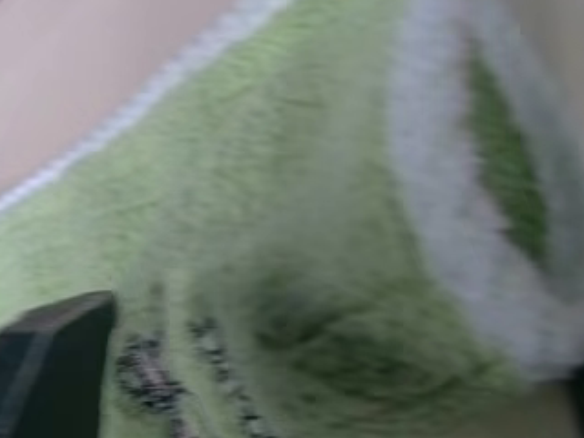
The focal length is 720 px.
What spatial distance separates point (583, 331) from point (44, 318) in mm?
62

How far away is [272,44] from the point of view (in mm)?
127

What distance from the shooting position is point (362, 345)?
84 millimetres

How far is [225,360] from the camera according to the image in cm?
10.0

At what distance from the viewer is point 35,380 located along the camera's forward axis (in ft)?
0.23

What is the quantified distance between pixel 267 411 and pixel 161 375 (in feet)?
0.07

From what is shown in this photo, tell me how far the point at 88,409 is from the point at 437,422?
4.2cm

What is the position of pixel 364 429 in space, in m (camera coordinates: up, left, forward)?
(-0.027, -0.009, 0.091)

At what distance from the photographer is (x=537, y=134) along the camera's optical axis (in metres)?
0.10

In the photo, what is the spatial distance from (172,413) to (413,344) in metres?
0.04

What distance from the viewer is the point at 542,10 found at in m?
0.11

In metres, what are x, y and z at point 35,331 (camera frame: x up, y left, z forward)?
(-0.013, 0.029, 0.081)

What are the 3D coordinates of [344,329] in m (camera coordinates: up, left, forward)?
(-0.013, -0.006, 0.085)

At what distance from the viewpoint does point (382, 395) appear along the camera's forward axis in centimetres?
8.7

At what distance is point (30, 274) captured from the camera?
0.17 meters

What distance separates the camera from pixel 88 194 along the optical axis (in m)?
0.16
